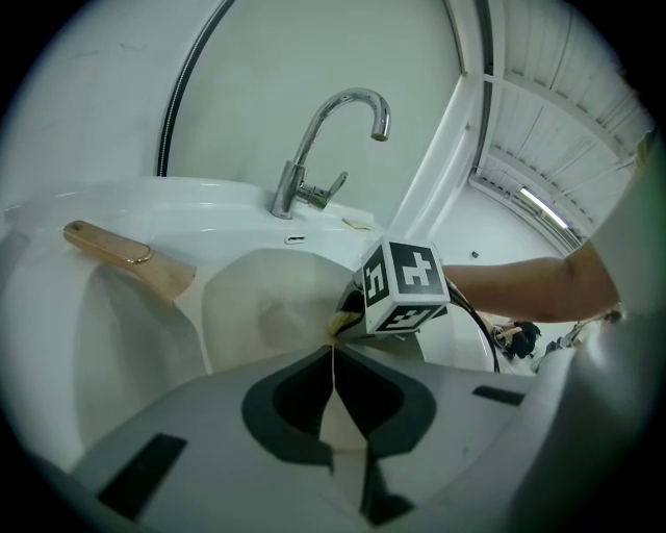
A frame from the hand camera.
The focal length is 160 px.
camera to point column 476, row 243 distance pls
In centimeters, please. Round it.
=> 323 centimeters
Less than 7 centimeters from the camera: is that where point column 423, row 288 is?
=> no
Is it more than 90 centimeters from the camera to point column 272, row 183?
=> no
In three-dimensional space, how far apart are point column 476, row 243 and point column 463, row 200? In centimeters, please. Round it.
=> 114 centimeters
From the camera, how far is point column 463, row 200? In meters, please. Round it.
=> 3.14 meters
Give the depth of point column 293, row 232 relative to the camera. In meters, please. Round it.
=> 0.29 meters
